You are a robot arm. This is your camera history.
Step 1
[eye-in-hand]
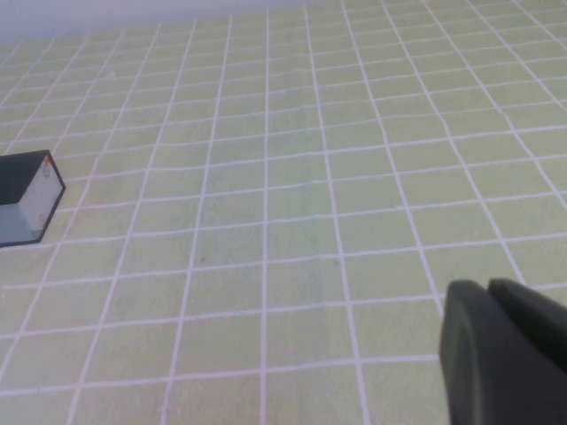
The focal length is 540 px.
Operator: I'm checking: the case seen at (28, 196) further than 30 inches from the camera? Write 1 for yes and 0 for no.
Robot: 0
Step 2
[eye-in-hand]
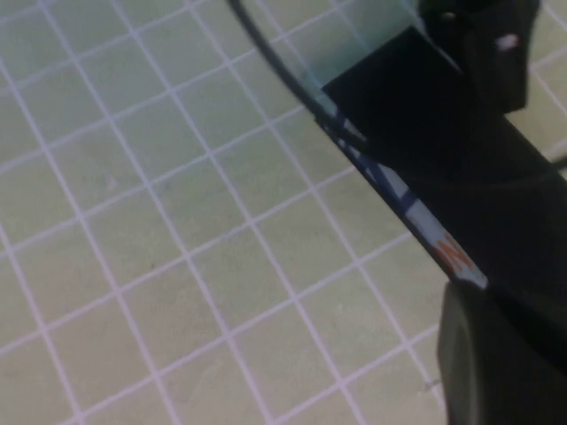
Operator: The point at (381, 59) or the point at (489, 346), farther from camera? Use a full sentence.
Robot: Of the point at (381, 59) and the point at (489, 346), the one with the larger depth is the point at (381, 59).
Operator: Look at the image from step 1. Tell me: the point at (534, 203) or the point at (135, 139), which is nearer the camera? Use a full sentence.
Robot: Looking at the point at (534, 203) and the point at (135, 139), what sits nearer the lens is the point at (534, 203).
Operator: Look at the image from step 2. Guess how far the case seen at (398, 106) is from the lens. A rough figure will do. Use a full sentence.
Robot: In camera coordinates, the case seen at (398, 106) has a depth of 12 inches.
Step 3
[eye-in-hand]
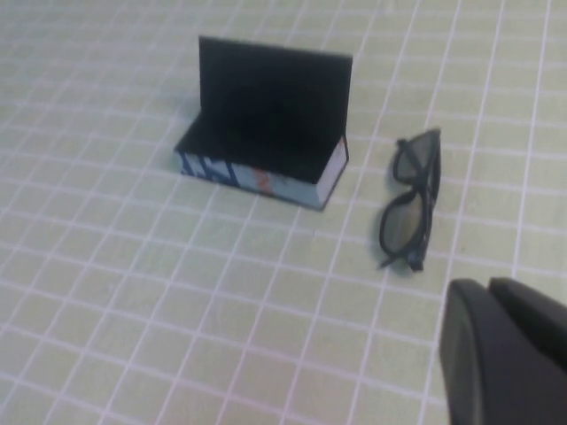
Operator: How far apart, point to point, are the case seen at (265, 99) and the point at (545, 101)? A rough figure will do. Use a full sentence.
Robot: The actual distance between the case seen at (265, 99) and the point at (545, 101) is close to 11 inches.
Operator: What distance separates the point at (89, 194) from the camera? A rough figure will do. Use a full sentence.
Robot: As far as I can tell, the point at (89, 194) is 23 inches from the camera.
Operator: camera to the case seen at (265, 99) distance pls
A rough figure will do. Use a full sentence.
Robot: The camera is separated from the case seen at (265, 99) by 20 inches.
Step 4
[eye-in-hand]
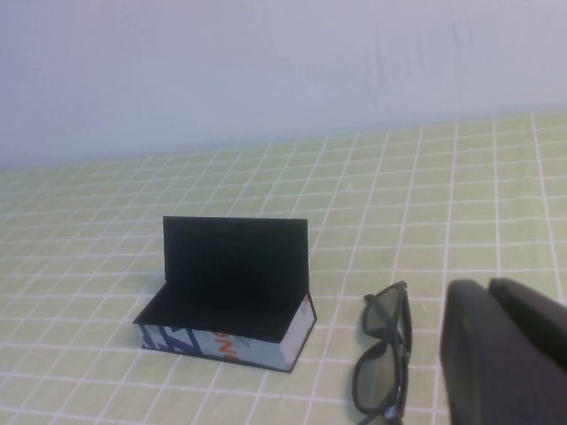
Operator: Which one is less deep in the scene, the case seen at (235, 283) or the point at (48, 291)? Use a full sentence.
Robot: Between the case seen at (235, 283) and the point at (48, 291), the one more in the foreground is the case seen at (235, 283).
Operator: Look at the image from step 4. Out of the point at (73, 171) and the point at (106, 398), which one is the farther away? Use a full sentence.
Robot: Of the point at (73, 171) and the point at (106, 398), the more distant from the viewpoint is the point at (73, 171).
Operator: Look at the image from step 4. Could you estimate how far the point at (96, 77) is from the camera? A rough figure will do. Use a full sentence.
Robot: Measured from the camera, the point at (96, 77) is 35 inches away.
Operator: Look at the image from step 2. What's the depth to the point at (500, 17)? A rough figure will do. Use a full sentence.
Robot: Relative to the camera, the point at (500, 17) sits at a depth of 10 inches.
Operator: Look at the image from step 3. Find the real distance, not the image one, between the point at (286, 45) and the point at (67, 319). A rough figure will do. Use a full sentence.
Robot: A straight line from the point at (286, 45) to the point at (67, 319) would be 16 inches long.
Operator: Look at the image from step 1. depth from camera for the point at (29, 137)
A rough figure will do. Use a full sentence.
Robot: Measured from the camera, the point at (29, 137) is 20 inches away.
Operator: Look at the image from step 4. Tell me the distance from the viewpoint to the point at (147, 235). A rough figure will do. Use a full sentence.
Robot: In camera coordinates, the point at (147, 235) has a depth of 29 inches.
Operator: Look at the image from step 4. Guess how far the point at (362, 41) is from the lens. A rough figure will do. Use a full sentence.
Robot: The distance between the lens and the point at (362, 41) is 29 inches.
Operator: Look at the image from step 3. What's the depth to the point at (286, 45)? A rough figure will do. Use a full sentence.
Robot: The point at (286, 45) sits 26 inches from the camera.
